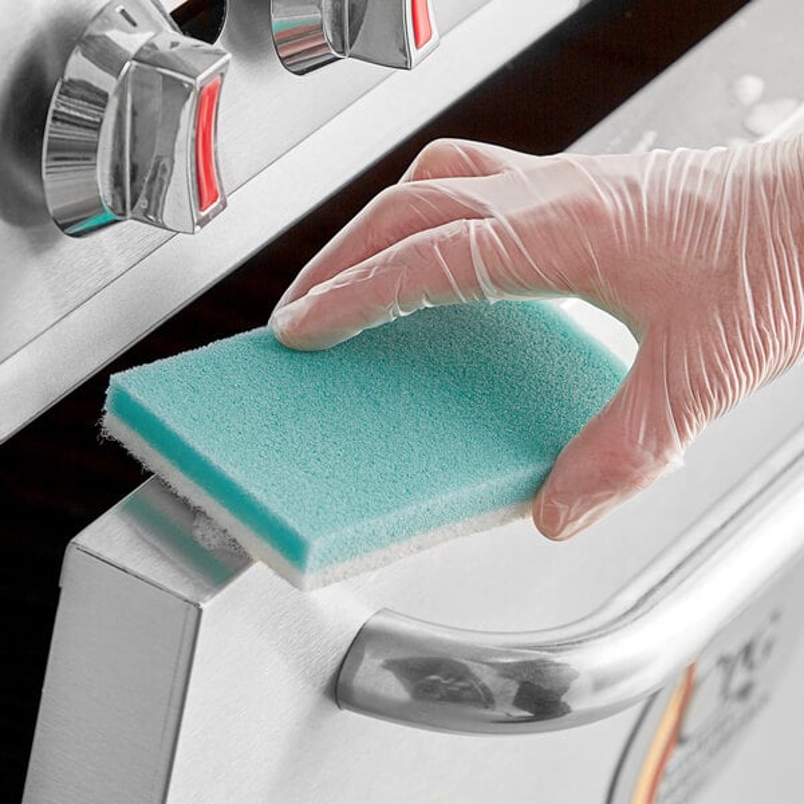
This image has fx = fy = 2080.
1. How far does the red indicator marking at pixel (207, 145) lie from the point of view of this shot?
52.9 centimetres
2. Looking at this picture, how long is the red indicator marking at pixel (207, 145)?
3.3 centimetres
